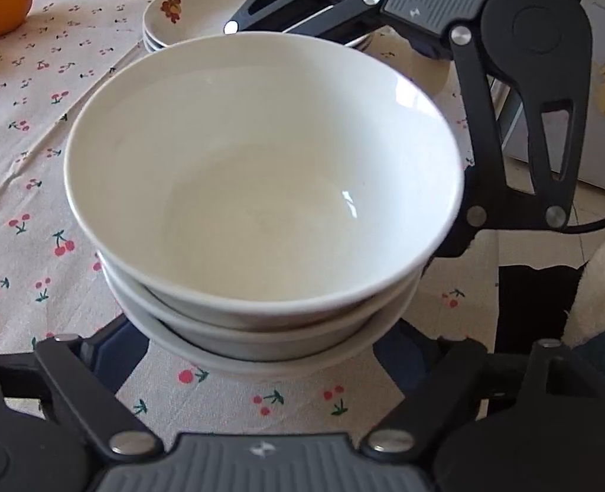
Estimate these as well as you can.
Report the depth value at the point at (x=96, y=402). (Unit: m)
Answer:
0.071 m.
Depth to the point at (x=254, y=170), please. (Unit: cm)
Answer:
15.2 cm.
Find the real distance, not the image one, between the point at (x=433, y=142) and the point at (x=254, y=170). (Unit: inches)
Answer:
2.5 in.
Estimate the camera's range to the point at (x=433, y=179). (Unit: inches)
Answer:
4.6 in.
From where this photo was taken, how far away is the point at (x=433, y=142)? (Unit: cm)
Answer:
12.1 cm.
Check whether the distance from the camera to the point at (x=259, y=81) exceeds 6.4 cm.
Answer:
Yes.
